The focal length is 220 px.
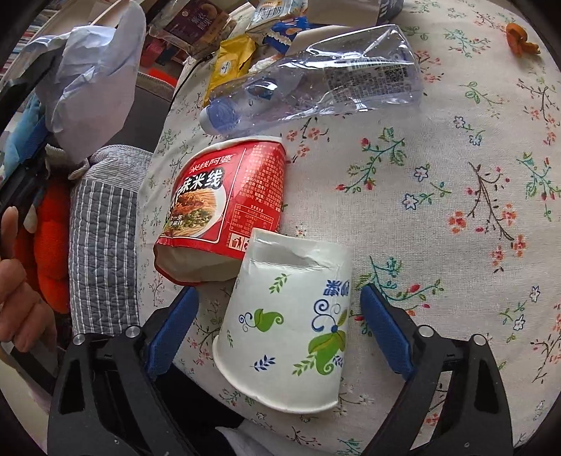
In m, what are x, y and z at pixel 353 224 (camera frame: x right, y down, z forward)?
(0.048, -0.003, 0.137)

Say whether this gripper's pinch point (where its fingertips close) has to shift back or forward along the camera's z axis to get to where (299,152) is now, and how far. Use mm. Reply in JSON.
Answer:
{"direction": "forward", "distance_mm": 42}

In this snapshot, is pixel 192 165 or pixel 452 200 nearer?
pixel 452 200

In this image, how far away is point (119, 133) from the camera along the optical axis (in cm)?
30.5

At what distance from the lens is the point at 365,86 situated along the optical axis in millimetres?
111

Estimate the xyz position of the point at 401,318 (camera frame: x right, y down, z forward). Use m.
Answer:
(0.055, 0.040, 0.081)

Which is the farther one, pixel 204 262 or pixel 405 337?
pixel 204 262

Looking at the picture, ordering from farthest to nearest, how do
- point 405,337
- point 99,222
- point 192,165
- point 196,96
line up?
1. point 196,96
2. point 99,222
3. point 192,165
4. point 405,337

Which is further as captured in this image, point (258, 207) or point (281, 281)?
point (258, 207)

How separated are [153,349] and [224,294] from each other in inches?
4.91

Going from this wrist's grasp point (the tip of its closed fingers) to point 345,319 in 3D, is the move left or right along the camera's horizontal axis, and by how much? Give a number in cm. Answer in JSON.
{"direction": "right", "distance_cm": 3.1}

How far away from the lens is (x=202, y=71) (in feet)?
1.066

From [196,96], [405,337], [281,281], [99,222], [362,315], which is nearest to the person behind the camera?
[405,337]

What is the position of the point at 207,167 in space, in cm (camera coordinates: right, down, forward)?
(-5.6, -4.7, 15.4)

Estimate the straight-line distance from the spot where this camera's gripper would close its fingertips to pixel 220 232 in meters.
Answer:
0.052

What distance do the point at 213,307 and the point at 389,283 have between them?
0.159m

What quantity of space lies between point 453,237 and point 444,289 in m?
0.031

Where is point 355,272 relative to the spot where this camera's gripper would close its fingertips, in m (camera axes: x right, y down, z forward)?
(0.047, -0.009, 0.002)

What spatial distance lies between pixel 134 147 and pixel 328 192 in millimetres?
398

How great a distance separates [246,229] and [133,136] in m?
0.387

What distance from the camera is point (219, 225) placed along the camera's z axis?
0.432ft

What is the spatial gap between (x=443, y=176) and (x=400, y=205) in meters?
0.036

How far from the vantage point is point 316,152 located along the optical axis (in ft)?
0.531

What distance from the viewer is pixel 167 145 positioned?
0.325 meters

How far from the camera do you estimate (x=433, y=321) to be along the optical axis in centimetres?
9.6

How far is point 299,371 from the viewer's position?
3.38 inches

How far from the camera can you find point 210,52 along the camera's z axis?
29.2 cm
